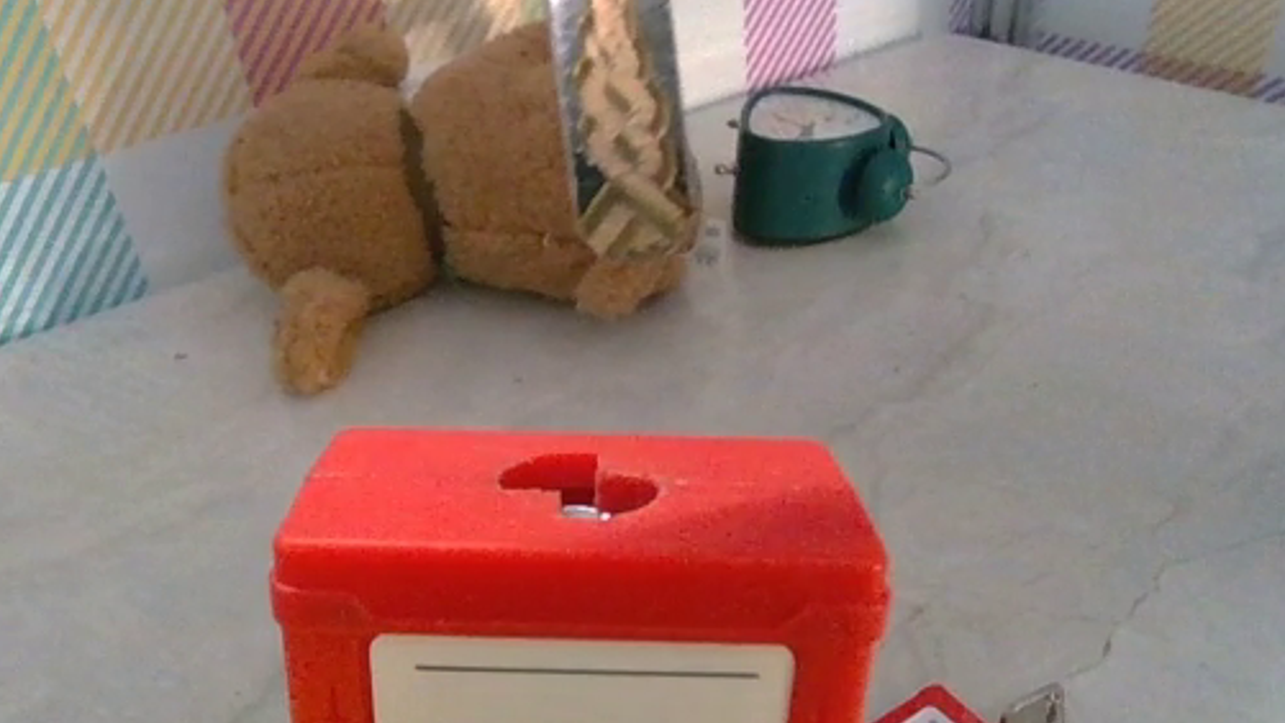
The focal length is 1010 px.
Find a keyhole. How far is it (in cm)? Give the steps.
Position in the image: (591, 493)
Edge pixels: (503, 487), (655, 487)
Span in the image = 655 - 503 = 152 px
True span ~ 1.1 cm
Distance = focal length * true span / span in the image = 1010 * 1.1 / 152 = 7.3 cm
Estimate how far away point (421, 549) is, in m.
0.06
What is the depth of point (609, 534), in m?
0.06
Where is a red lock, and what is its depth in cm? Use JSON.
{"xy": [580, 655], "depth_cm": 6.3}
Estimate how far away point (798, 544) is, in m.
0.06
